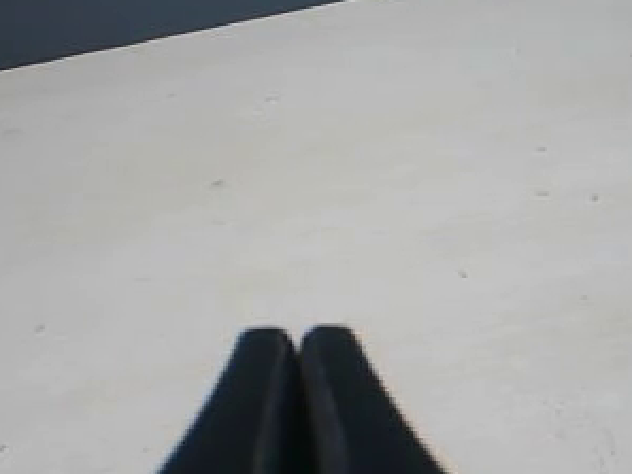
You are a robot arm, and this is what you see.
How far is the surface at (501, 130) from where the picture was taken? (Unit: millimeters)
Roughly 536 mm.
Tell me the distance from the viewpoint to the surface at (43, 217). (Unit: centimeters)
Roughly 54.2 cm.
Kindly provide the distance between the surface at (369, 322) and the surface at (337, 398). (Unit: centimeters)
Roughly 33.3 cm.
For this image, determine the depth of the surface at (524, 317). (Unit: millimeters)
Roughly 420 mm.
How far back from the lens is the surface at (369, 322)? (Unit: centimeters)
Roughly 43.5 cm.
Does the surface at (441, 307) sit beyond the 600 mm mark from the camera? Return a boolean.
False
